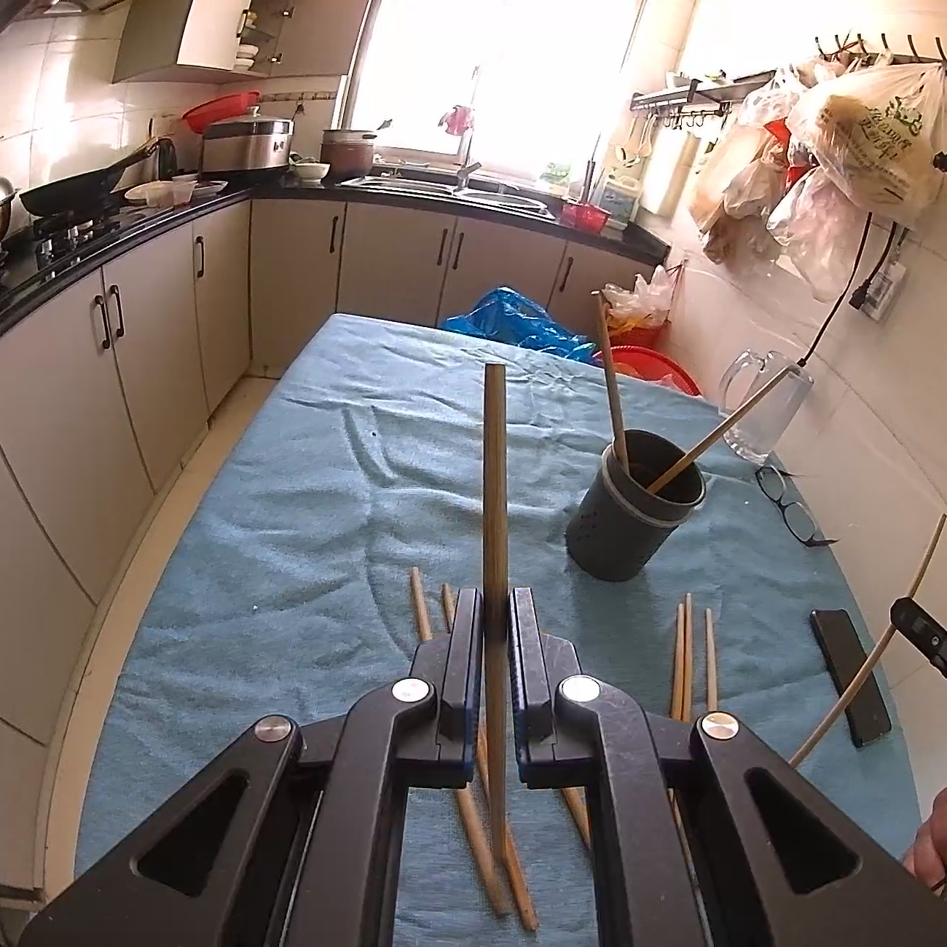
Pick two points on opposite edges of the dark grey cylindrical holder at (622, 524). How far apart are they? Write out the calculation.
True size ≈ 12.4 cm
Edge pixels: (576, 561), (678, 447)
Apparent size = √((678 − 576)² + (561 − 447)²) = 153 px
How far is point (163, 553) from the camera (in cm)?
97.1
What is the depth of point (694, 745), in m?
0.063
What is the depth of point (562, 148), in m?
1.525
